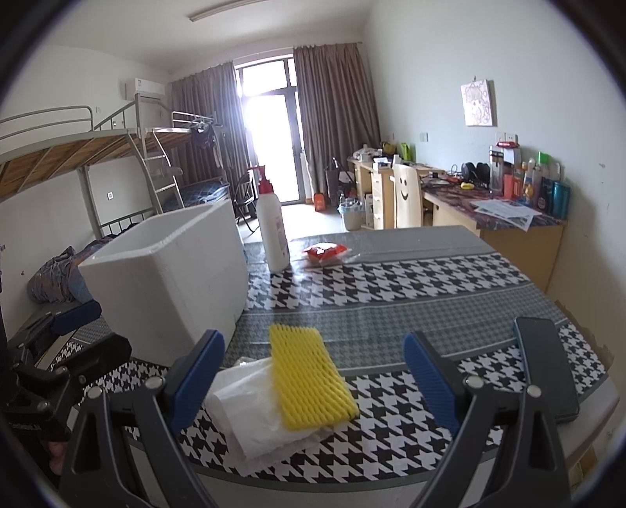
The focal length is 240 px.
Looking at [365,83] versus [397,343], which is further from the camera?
[365,83]

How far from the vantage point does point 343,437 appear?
0.170 metres

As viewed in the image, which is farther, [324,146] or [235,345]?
[324,146]

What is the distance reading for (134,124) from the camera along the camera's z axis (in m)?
2.146

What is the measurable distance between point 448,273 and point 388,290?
123 millimetres

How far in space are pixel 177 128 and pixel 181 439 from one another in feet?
9.632

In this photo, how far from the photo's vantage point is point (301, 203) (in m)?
3.972

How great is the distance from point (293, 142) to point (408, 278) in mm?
3770

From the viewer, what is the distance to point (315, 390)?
0.192 m

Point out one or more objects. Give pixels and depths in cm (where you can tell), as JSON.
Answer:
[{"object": "dark phone", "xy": [545, 367]}, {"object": "yellow foam net", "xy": [310, 381]}, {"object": "white pump bottle", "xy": [272, 231], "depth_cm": 41.1}, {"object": "crumpled white plastic bag", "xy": [250, 414], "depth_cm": 15.0}, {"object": "bench", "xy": [449, 308], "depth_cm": 29.6}, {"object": "red packet", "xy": [324, 252], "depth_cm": 44.7}]

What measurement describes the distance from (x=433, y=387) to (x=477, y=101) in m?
1.650

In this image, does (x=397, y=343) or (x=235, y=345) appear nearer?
(x=397, y=343)

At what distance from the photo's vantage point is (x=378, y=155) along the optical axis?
8.580 feet

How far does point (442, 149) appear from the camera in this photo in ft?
5.192

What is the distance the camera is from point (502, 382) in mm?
174

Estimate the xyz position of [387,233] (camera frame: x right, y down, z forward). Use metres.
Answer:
(0.177, -0.080, 0.554)

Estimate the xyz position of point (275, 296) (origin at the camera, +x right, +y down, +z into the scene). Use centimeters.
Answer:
(-6.2, 4.8, 38.2)

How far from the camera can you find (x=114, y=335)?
9.3cm
